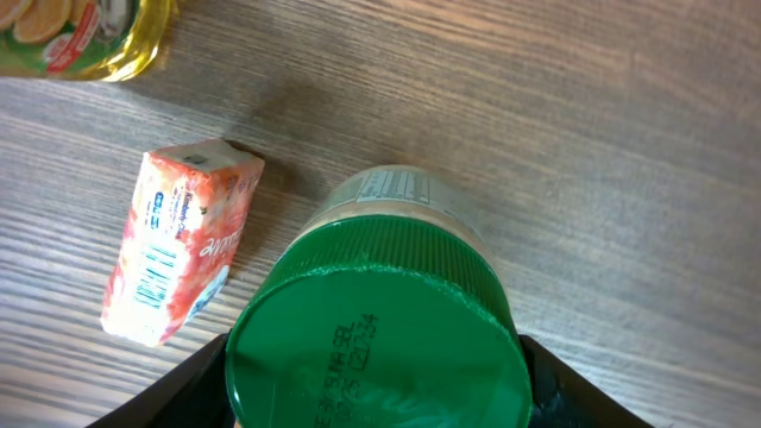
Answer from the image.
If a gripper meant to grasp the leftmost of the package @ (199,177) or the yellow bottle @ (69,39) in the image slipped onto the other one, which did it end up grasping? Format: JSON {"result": "the package"}
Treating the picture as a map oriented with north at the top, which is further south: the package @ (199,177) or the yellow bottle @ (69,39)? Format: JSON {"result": "the package"}
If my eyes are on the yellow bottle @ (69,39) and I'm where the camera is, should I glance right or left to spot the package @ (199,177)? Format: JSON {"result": "right"}
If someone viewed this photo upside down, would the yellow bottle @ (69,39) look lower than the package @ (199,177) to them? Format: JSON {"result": "yes"}
